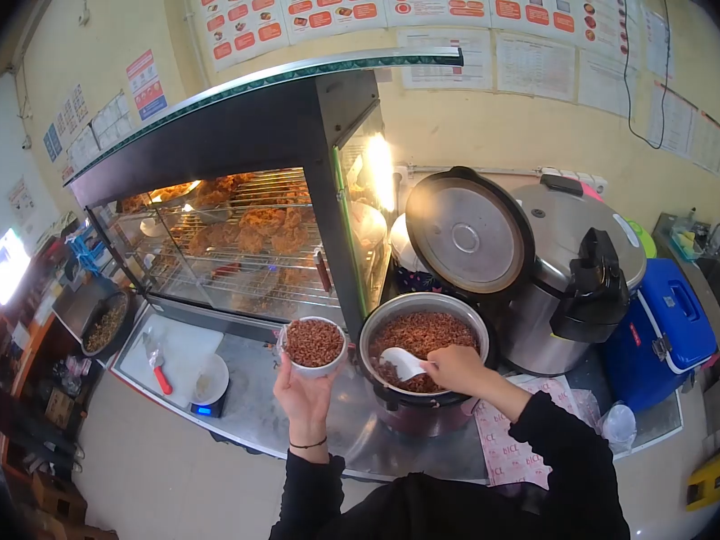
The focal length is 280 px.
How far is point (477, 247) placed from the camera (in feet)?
1.556

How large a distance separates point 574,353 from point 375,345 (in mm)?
497

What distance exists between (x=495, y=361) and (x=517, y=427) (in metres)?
0.340

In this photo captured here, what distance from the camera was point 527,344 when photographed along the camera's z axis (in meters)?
0.547

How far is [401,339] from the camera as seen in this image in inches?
20.58

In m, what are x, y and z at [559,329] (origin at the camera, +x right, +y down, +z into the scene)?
(0.345, 0.104, 0.382)

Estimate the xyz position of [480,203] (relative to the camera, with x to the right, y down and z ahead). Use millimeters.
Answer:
(194, -108, 412)

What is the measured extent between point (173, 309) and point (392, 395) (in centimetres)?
86.0

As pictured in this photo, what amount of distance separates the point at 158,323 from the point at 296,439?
2.961ft

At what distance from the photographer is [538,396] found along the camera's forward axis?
0.304 meters

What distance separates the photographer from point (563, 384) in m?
0.509

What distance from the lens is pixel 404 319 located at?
0.585m

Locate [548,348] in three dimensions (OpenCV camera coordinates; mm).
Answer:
(438, 185, 521)

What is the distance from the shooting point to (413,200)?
1.739ft

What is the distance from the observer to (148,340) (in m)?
0.787

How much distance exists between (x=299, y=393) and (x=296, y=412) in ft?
0.088

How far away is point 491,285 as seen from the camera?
496 mm

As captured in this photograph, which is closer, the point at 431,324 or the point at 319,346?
the point at 319,346

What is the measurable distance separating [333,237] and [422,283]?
35.3 cm
